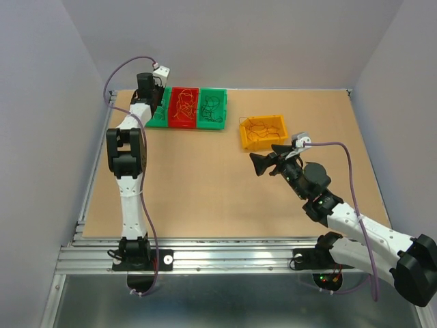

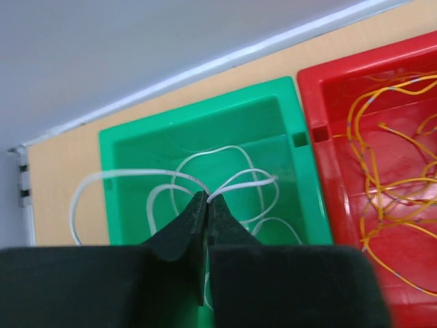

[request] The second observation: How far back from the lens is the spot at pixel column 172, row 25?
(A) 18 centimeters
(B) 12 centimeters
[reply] (A) 18 centimeters
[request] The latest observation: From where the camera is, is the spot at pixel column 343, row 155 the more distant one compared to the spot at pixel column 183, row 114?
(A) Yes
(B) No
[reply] (A) Yes
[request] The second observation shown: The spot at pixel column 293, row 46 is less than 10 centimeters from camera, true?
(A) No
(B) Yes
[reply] (A) No
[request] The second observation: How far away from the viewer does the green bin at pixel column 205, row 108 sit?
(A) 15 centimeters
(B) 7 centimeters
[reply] (A) 15 centimeters
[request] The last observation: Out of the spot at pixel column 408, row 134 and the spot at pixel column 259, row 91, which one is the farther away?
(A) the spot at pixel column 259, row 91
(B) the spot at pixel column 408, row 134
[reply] (B) the spot at pixel column 408, row 134
